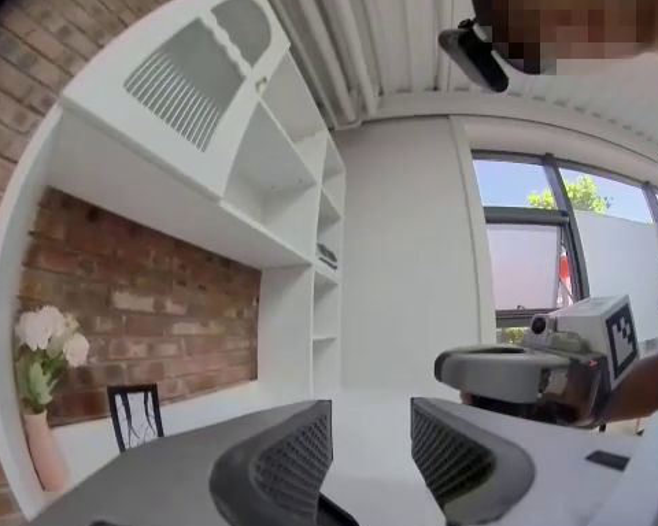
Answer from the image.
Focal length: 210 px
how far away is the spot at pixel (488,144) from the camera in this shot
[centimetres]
153.3 centimeters.

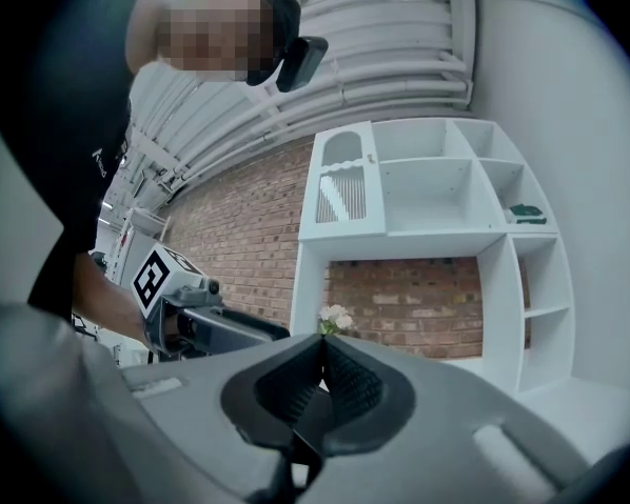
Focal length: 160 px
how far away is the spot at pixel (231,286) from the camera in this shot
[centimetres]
114.4 centimeters.

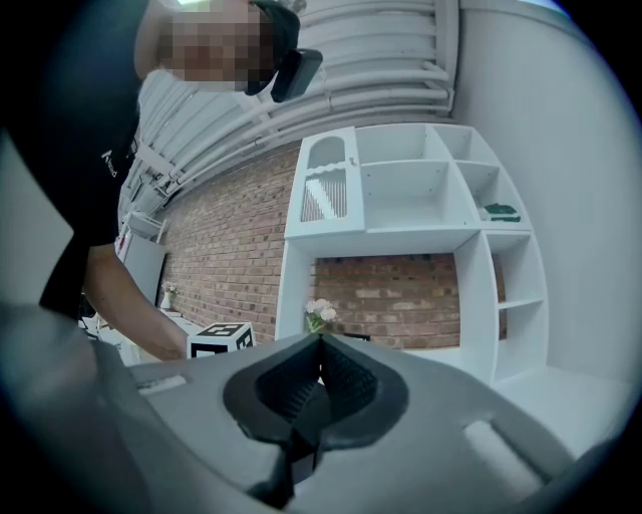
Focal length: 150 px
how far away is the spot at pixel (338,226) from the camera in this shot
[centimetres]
52.7 centimeters.

